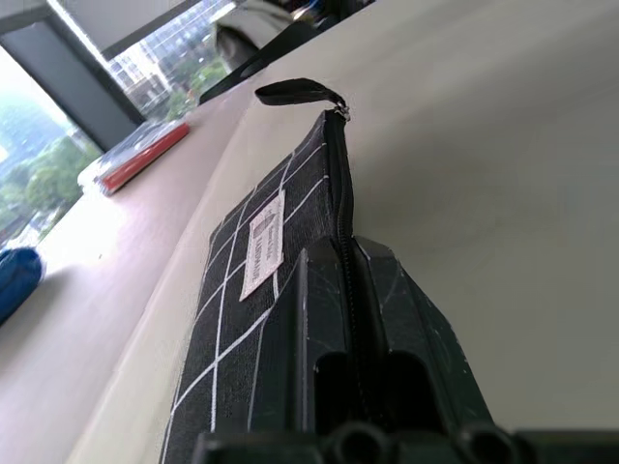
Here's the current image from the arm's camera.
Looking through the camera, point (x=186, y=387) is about one hundred forty-one millimetres away.
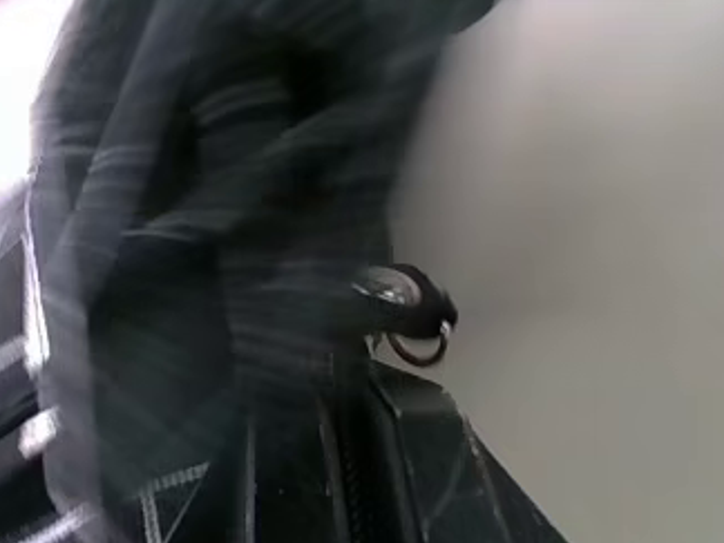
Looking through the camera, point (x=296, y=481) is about sixty-eight millimetres away.
